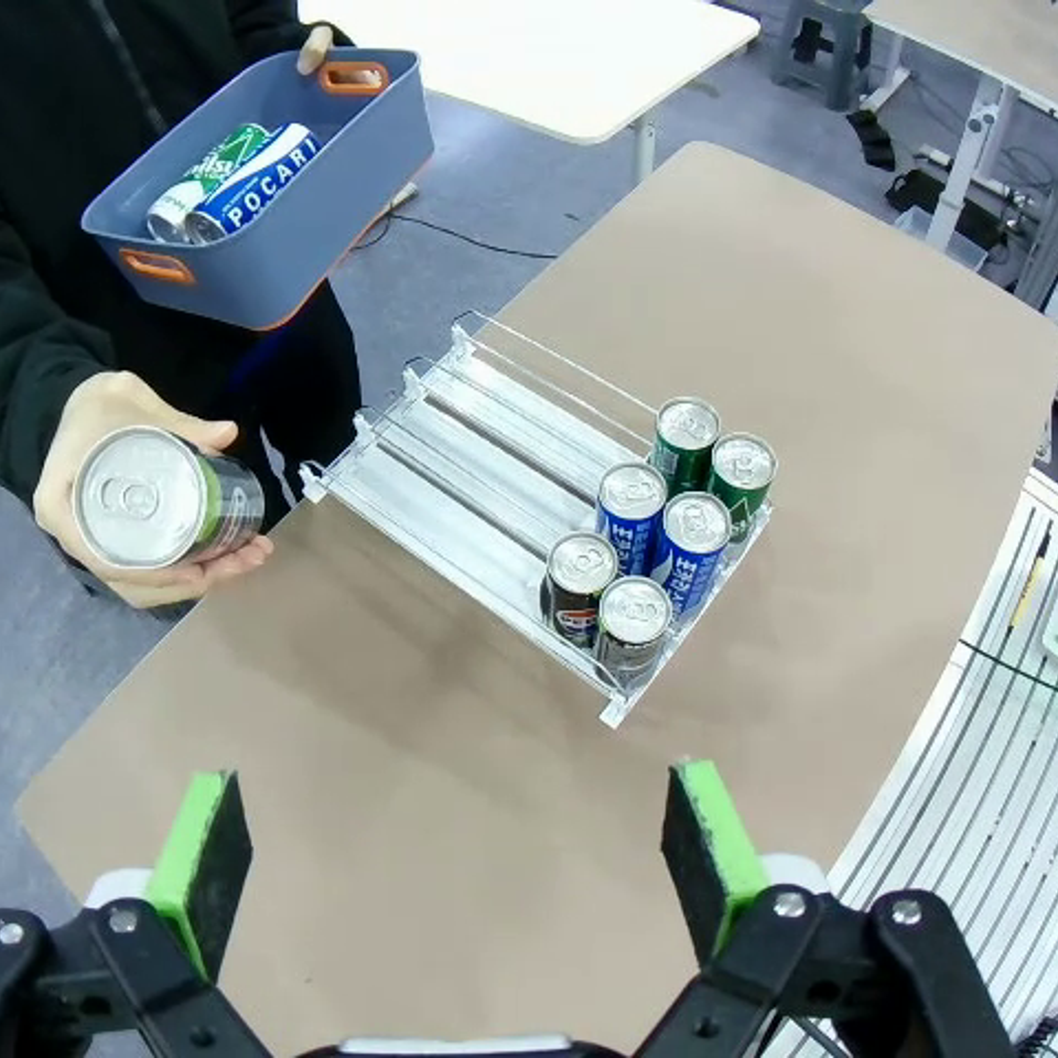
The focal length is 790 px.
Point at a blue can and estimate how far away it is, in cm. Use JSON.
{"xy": [633, 486], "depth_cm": 58.2}
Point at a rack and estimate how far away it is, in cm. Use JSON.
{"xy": [481, 463], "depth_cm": 76.7}
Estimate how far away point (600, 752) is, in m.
0.628
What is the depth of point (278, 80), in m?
0.649
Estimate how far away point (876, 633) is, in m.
0.644
